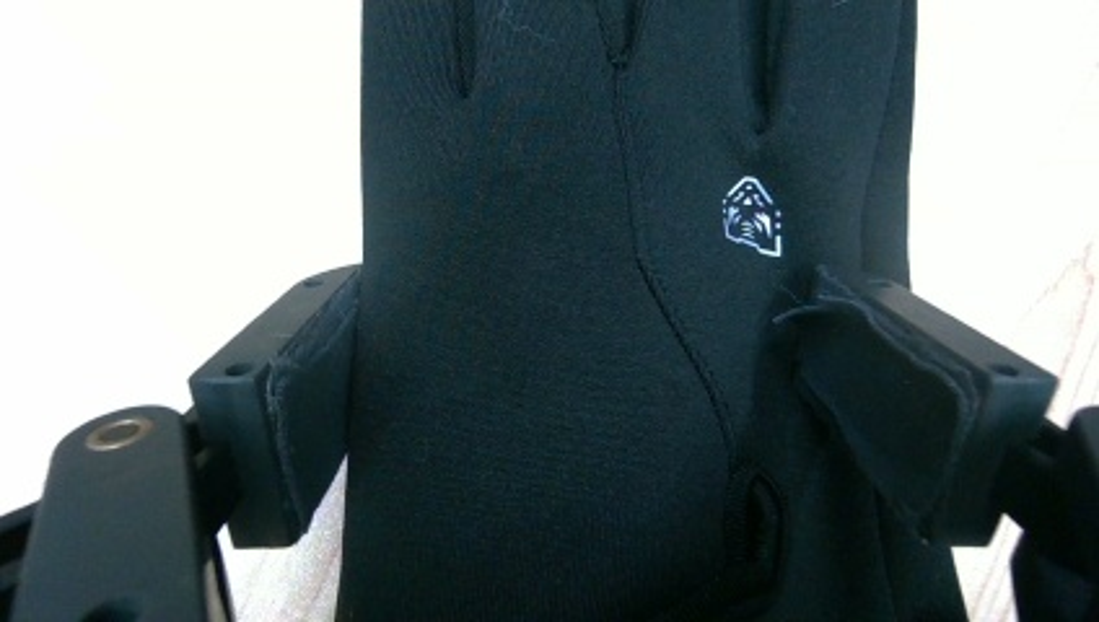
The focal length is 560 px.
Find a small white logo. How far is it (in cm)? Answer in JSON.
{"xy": [752, 218], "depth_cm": 10.3}
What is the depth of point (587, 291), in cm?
9.7
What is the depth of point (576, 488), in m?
0.09
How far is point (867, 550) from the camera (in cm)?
9.6
